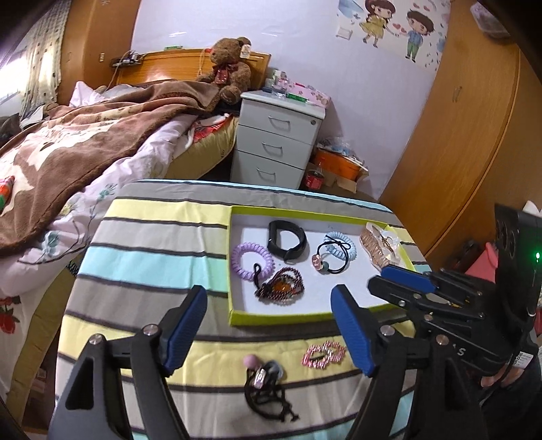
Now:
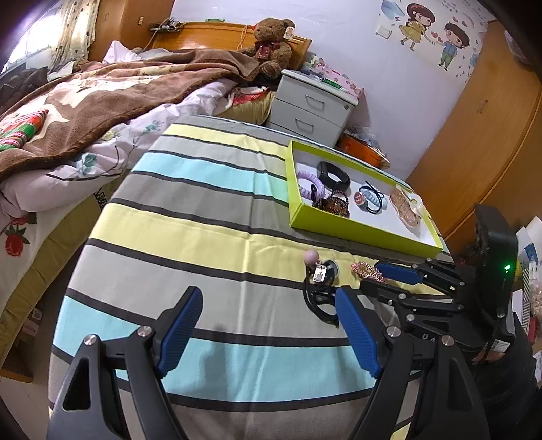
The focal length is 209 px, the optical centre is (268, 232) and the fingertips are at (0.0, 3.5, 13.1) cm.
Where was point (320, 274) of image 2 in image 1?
[259, 382]
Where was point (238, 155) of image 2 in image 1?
[176, 235]
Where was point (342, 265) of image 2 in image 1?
[291, 357]
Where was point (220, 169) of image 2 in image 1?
[156, 261]
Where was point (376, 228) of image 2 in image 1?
[329, 312]
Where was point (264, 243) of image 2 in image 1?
[200, 352]
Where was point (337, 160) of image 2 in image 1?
[290, 215]
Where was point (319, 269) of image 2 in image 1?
[258, 375]
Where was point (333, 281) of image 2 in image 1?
[275, 382]
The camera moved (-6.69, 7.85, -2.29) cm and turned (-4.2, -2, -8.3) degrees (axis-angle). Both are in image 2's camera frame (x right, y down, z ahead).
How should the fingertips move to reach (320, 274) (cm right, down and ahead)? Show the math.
Match in image 1: (259, 382)
Lens distortion: too large to triangulate
Estimated depth: about 18.1 cm
Right of the camera: about 4.8 cm
Down from the camera: about 3.8 cm
From the fingertips = (right, down, depth) - fingertips = (4.8, 3.8, 18.1) - (0.0, 3.5, 13.1) = (4.8, 0.3, 5.0) cm
Would the fingertips close on that exact spot? no
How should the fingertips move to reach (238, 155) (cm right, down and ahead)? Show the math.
Match in image 1: (176, 235)
Lens distortion: too large to triangulate
Estimated depth: about 28.2 cm
Right of the camera: about -4.2 cm
Down from the camera: about -11.1 cm
From the fingertips = (right, down, depth) - fingertips = (-4.2, -11.1, 28.2) - (0.0, 3.5, 13.1) = (-4.2, -14.6, 15.1) cm
Would the fingertips close on that exact spot? no
